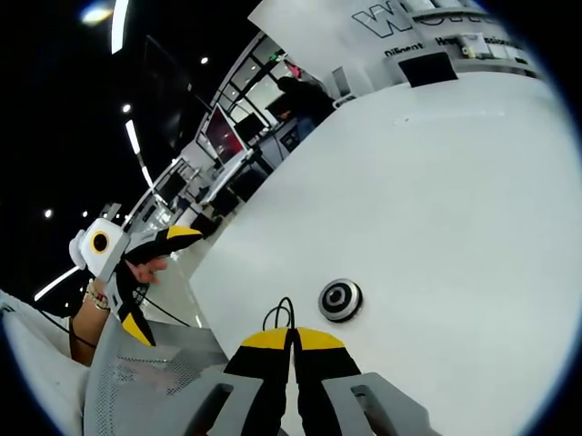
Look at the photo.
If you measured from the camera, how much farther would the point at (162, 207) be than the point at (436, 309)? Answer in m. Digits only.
4.392
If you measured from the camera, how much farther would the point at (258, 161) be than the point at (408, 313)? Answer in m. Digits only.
0.680
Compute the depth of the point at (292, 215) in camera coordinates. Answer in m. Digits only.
0.370
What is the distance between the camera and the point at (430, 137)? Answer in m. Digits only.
0.254
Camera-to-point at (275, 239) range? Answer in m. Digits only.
0.350
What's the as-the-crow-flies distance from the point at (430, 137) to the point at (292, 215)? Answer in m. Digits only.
0.313
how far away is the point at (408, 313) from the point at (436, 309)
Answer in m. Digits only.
0.026
